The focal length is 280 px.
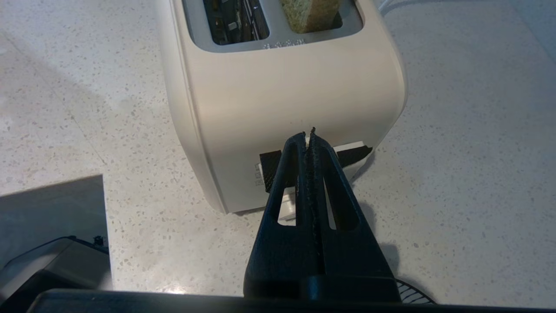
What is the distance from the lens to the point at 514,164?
328 millimetres

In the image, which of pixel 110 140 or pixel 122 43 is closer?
pixel 110 140

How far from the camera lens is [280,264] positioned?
7.2 centimetres

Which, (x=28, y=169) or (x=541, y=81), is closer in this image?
(x=28, y=169)

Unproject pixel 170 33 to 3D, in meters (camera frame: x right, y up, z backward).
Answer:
(-0.054, 0.063, -0.139)

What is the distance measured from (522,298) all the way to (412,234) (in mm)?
126

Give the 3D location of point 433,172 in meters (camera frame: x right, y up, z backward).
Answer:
(0.175, -0.017, -0.312)

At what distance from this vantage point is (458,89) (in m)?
0.357

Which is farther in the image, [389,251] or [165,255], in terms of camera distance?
[389,251]

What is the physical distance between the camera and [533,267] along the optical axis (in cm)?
28.9

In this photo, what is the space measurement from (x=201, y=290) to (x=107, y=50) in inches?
11.08

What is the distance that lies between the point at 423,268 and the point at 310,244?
0.842 feet

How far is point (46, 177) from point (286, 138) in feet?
0.862

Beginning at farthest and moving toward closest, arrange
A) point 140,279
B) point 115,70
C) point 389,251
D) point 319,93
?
point 115,70, point 389,251, point 140,279, point 319,93

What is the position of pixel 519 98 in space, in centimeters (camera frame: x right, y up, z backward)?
(31.9, 7.8, -36.1)

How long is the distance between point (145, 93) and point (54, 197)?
137 millimetres

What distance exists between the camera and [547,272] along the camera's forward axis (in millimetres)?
288

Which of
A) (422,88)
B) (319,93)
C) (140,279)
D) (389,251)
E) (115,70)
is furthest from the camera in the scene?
(422,88)

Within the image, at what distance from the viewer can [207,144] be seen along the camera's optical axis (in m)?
0.130

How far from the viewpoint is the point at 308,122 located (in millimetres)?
135

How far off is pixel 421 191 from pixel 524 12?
35.0cm

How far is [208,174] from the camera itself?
151 mm

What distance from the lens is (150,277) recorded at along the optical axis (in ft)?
0.808
